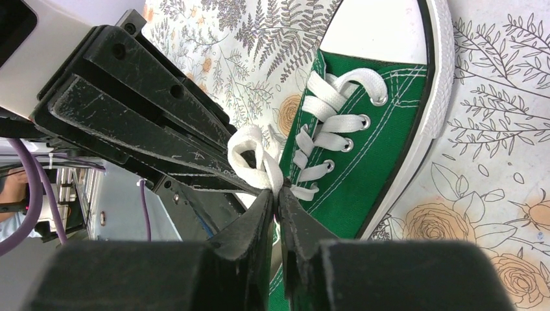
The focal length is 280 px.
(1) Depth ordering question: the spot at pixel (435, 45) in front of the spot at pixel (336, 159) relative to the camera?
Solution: Yep.
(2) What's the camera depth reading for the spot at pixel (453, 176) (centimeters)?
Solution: Its depth is about 16.7 centimeters.
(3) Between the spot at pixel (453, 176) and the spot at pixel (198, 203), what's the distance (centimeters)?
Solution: Just about 30.1 centimeters.
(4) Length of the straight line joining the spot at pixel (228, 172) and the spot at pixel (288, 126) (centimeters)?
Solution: Estimated: 12.0 centimeters.
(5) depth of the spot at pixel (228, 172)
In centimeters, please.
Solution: 15.4 centimeters from the camera.
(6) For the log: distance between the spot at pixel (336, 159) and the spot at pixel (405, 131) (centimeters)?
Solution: 4.2 centimeters
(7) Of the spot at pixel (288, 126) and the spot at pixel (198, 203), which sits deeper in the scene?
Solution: It's the spot at pixel (198, 203).
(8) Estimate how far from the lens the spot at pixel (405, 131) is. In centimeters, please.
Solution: 15.8 centimeters, roughly.
